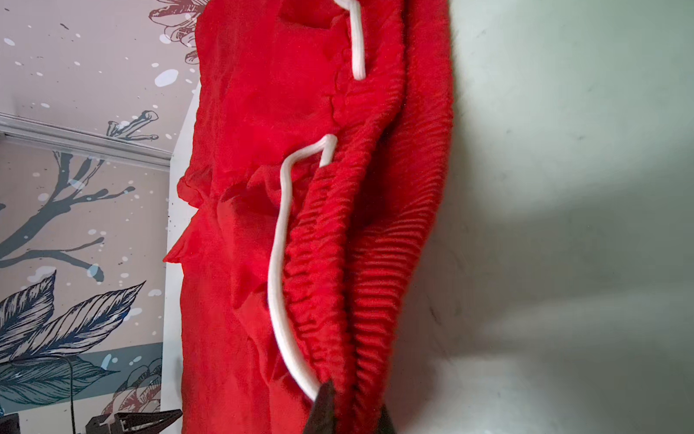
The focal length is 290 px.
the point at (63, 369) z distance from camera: 23.2 inches
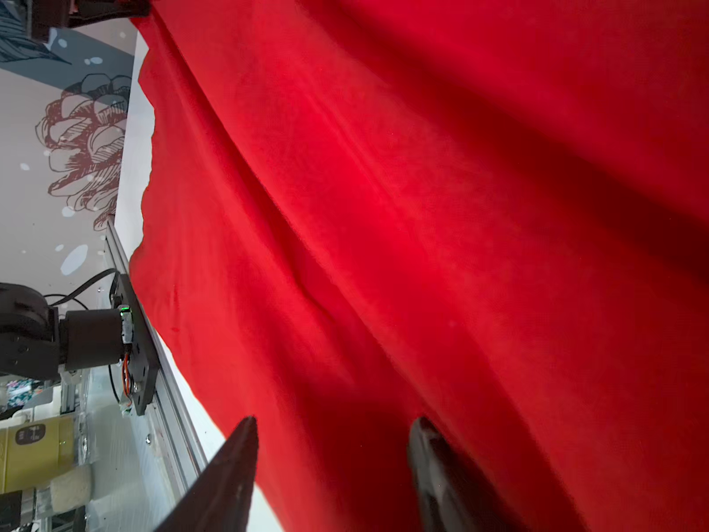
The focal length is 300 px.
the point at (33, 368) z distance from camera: 10.9 inches
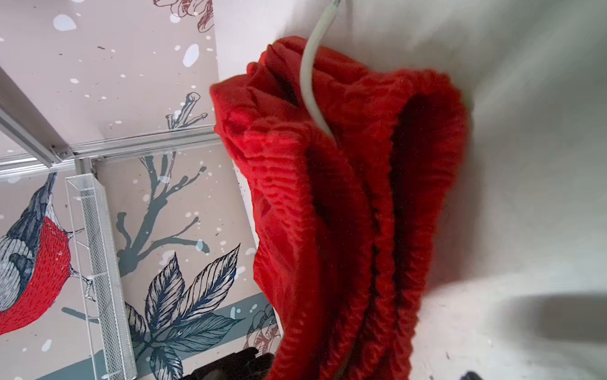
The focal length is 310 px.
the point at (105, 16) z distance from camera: 23.9 inches
